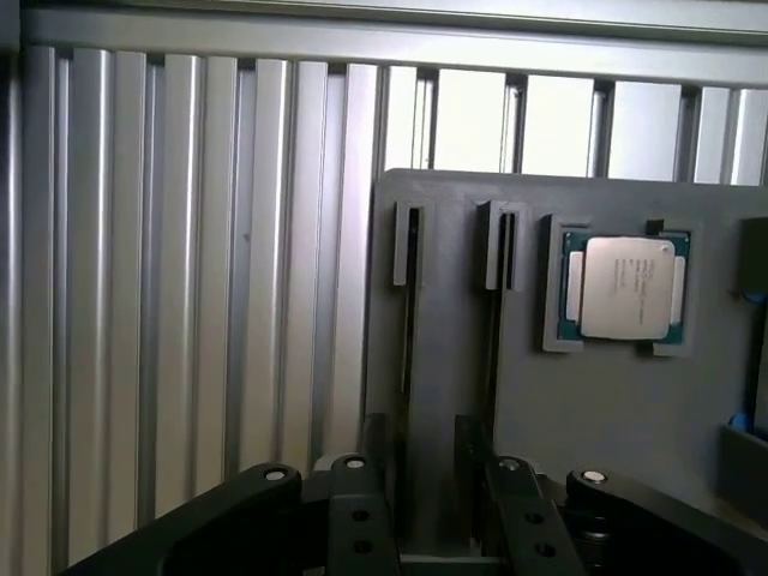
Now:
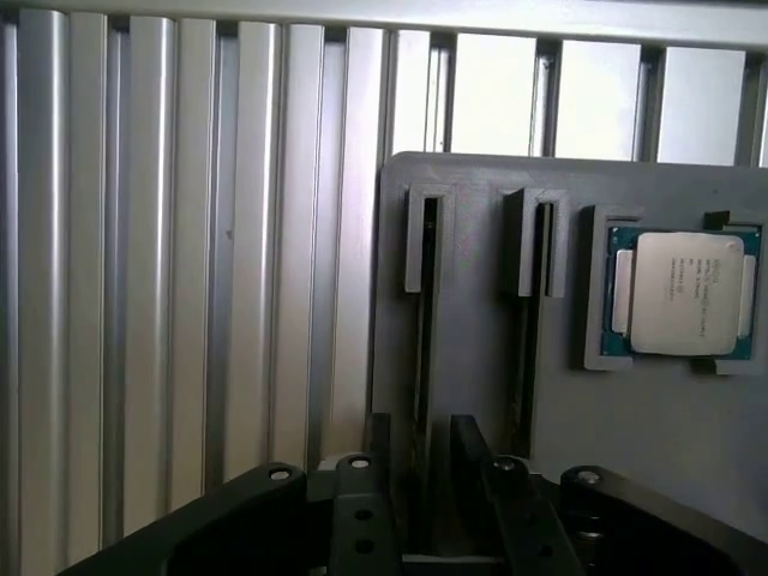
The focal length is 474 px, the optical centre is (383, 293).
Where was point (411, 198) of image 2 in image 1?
[398, 208]
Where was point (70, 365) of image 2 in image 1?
[112, 347]
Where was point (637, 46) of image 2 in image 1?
[591, 80]
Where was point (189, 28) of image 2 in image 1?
[214, 64]
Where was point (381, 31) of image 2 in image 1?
[375, 67]
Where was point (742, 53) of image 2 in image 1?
[678, 86]
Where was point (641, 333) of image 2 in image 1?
[590, 320]
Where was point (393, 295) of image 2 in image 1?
[384, 288]
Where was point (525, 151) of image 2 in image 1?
[496, 167]
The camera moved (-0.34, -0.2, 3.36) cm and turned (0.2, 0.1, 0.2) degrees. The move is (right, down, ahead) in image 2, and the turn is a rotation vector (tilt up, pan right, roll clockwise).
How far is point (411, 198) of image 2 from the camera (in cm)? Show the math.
Same point in image 1: (398, 208)
Lens distortion: small
Corrected for the turn = (398, 208) rotated by (-0.2, -0.1, -0.2) degrees = (397, 210)
Shift in x = 397 - 411 = -14 px
Pixels from centre = 397 - 383 = 14 px
Depth = (focal length * move right - pixels from centre * move ahead) / shift = (474 * (-0.34) - 14 * 3.36) / (-14) = (-161.16 - 47.04) / (-14) = -208.2 / (-14) = 14.9 cm
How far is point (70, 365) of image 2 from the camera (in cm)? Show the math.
Same point in image 1: (112, 347)
Lens distortion: small
Corrected for the turn = (112, 347) rotated by (-0.2, -0.1, -0.2) degrees = (111, 350)
Shift in x = 111 - 70 = 41 px
Pixels from centre = 111 - 383 = -272 px
Depth = (focal length * move right - pixels from centre * move ahead) / shift = (474 * (-0.34) - (-272) * 3.36) / 41 = (-161.16 - (-913.92)) / 41 = 752.76 / 41 = 18.4 cm
